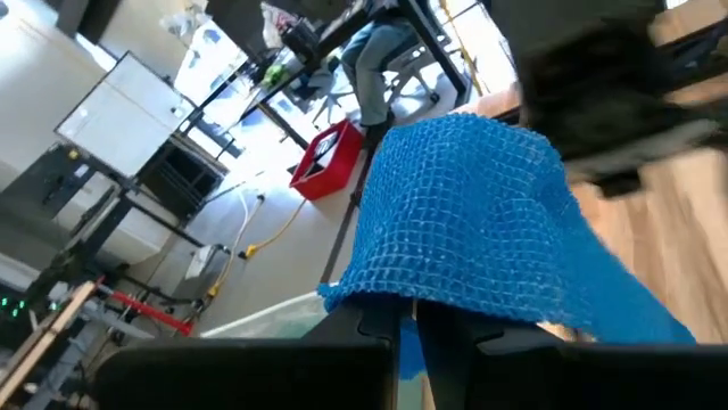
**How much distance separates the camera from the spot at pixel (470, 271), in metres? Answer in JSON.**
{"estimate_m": 0.075}

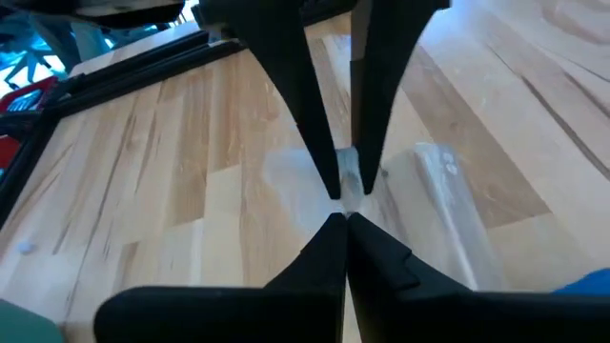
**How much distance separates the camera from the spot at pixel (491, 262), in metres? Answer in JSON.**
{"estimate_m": 0.200}

